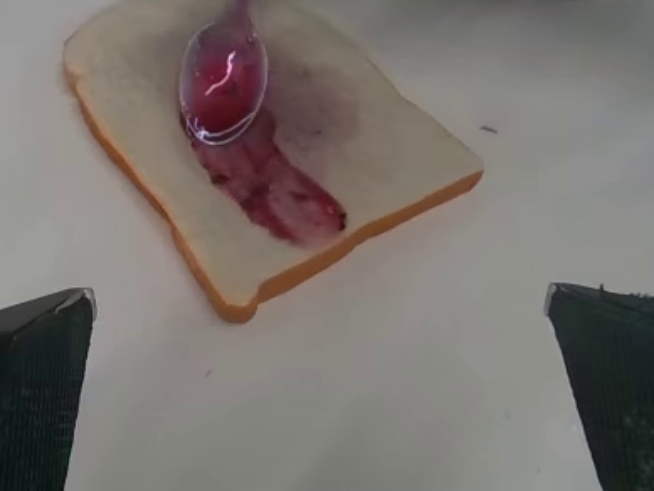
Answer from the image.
At which pixel can you see the spoon, and how far away, in mm? Write null for anything that's not in the picture. Answer: (x=227, y=76), 207 mm
